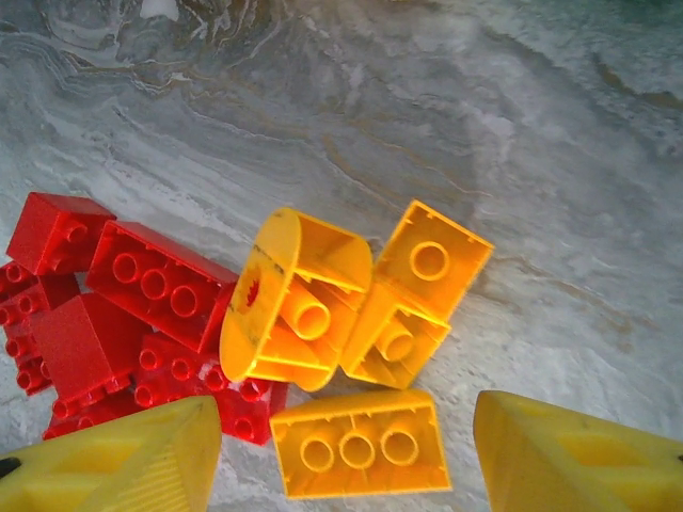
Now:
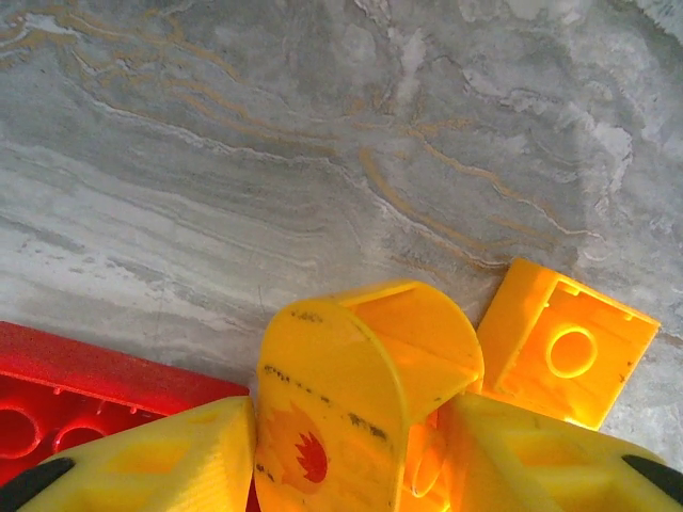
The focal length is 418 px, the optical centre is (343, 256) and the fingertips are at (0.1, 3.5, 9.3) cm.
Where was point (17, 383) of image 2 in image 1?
[131, 240]
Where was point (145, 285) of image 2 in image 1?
[203, 210]
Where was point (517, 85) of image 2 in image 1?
[423, 92]
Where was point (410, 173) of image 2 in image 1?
[352, 148]
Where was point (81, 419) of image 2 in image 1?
[156, 267]
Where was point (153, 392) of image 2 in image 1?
[193, 260]
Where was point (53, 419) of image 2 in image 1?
[144, 265]
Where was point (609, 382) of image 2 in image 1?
[458, 287]
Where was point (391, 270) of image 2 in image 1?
[337, 211]
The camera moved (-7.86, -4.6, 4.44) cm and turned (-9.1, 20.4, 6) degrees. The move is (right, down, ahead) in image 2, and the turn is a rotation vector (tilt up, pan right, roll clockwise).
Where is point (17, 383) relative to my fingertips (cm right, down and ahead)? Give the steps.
Match in image 1: (131, 240)
Lens distortion: small
Without the rotation = (131, 240) rotated by (9.1, -20.4, -6) degrees = (-122, 196)
Disparity in y = 196 - 383 = -187 px
Pixels from centre = 196 - 256 = -60 px
Depth = (focal length * move down - pixels from centre * move ahead) / disparity = (418 * (-4.6) - (-60) * 4.44) / (-187) = (-1922.8 - (-266.4)) / (-187) = -1656.4 / (-187) = 8.9 cm
Right of the camera = (x - centre x) * depth / focal length = (17 - 343) * 8.9 / 418 = -6.9 cm
Down from the camera = (y - centre y) * depth / focal length = (383 - 256) * 8.9 / 418 = 2.7 cm
Offset = (right, down, depth) - fingertips = (-6.9, 2.7, 8.9) - (0.1, 3.5, 9.3) = (-7.0, -0.8, -0.4) cm
Between the fingers? no
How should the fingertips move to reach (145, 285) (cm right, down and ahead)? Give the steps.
Match in image 1: (203, 210)
Lens distortion: small
Without the rotation = (203, 210) rotated by (9.1, -20.4, -6) degrees = (-13, 150)
Disparity in x = -13 - 145 = -158 px
Pixels from centre = -13 - 343 = -356 px
Depth = (focal length * move right - pixels from centre * move ahead) / disparity = (418 * (-7.86) - (-356) * 4.44) / (-158) = (-3285.48 - (-1580.64)) / (-158) = -1704.84 / (-158) = 10.8 cm
Right of the camera = (x - centre x) * depth / focal length = (145 - 343) * 10.8 / 418 = -5.1 cm
Down from the camera = (y - centre y) * depth / focal length = (285 - 256) * 10.8 / 418 = 0.7 cm
Offset = (right, down, depth) - fingertips = (-5.1, 0.7, 10.8) - (0.1, 3.5, 9.3) = (-5.2, -2.8, 1.5) cm
Between the fingers? no
